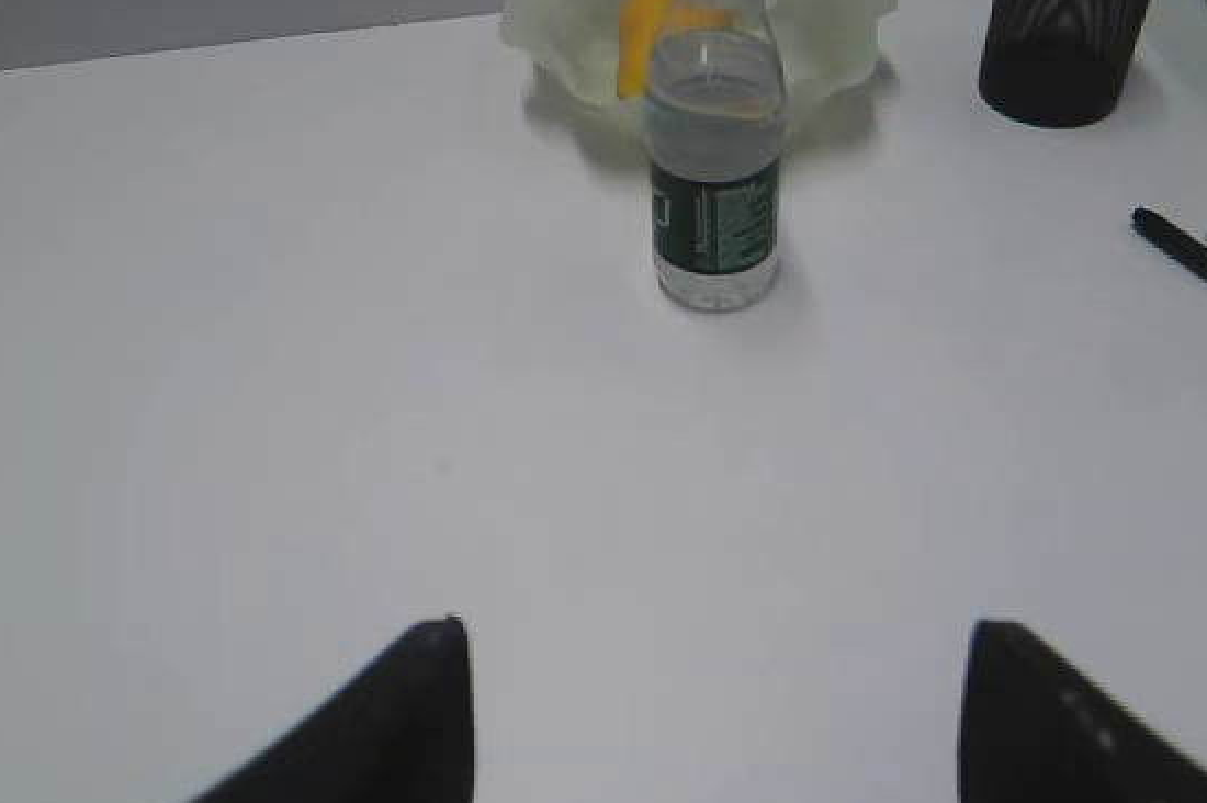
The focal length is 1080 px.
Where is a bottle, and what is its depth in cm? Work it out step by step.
Location: (716, 95)
Edges: (646, 116), (784, 116)
Span in the image = 784 - 646 = 138 px
True span ≈ 5.6 cm
Distance = focal length · true span / span in the image = 1080 · 5.6 / 138 = 43.8 cm
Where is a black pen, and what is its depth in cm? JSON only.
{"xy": [1188, 251], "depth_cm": 51.7}
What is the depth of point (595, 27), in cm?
63.3
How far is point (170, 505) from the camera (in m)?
0.437
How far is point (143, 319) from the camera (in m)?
0.508
